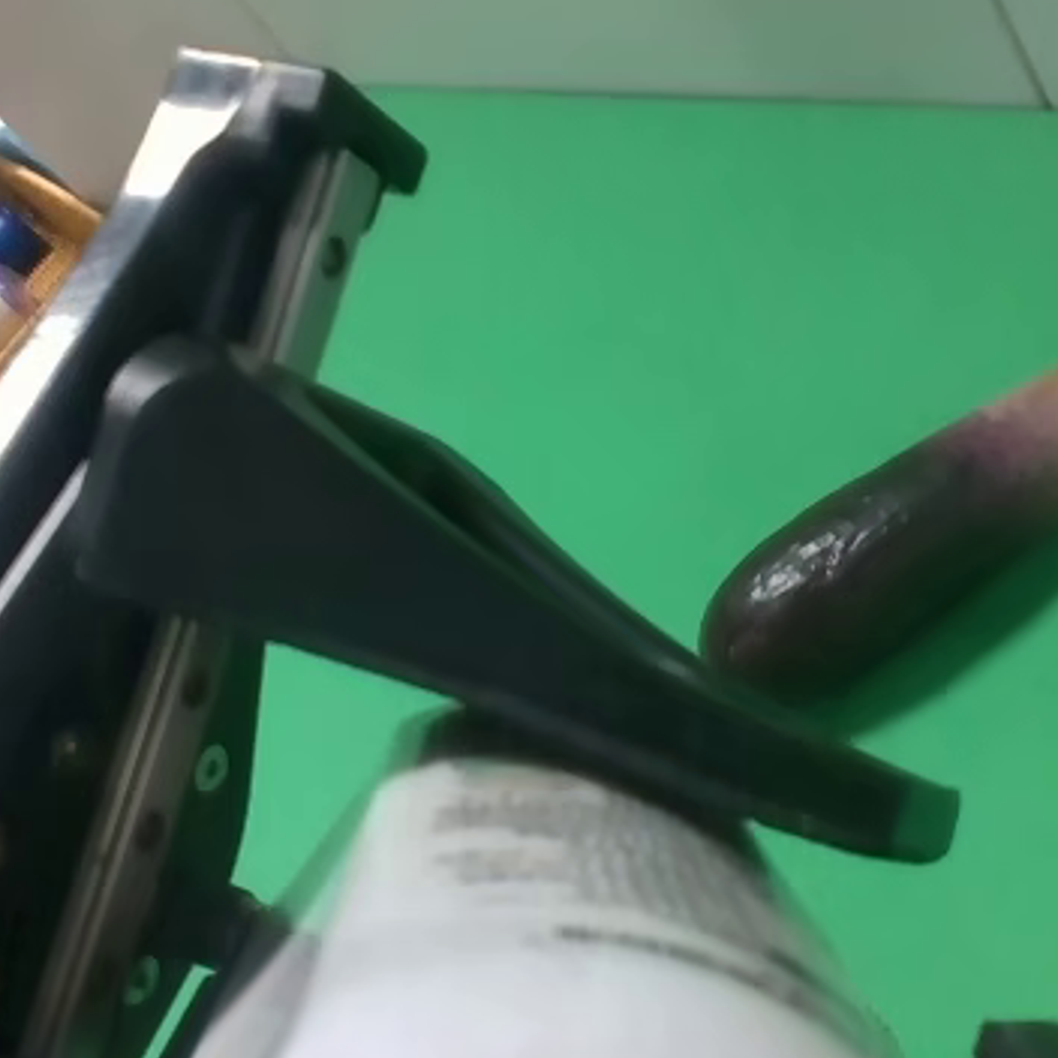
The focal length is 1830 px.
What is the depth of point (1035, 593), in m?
0.511
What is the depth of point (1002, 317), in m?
0.573
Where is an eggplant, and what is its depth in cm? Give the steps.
Location: (870, 563)
Edge pixels: (938, 433), (1026, 546)
Span in the image = sqrt((1026 - 938)^2 + (546 - 433)^2) = 143 px
Real span ≈ 3.9 cm
Depth = focal length * real span / span in the image = 1830 * 3.9 / 143 = 49.9 cm
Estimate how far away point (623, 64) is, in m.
0.724
